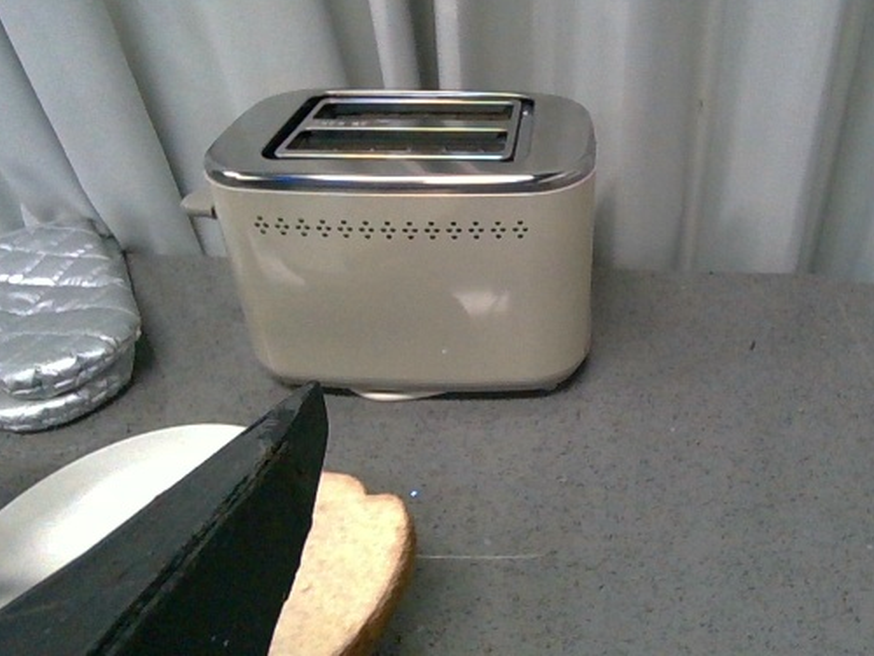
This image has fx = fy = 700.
What's the remaining forward stroke to the plate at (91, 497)? In mm, please. Digits only.
Answer:
210
Left or right: where is the toaster relative to the jaws?
Answer:
left
the bread relative to the jaws, all three axes please
In mm, please. Digits only. Use signs: + is right and down and forward.
Answer:
[-92, +213, +129]
how far away is the toaster from the camera in this shot
In mm, please. Digits only.
Answer:
422
In the wrist camera's image, what's the vertical gap between the plate and the gripper's pointing direction? In mm, please. Digits only. Count down as positive.
Answer:
+274
Is the plate sitting left or right of the fingertips?
Answer:
left
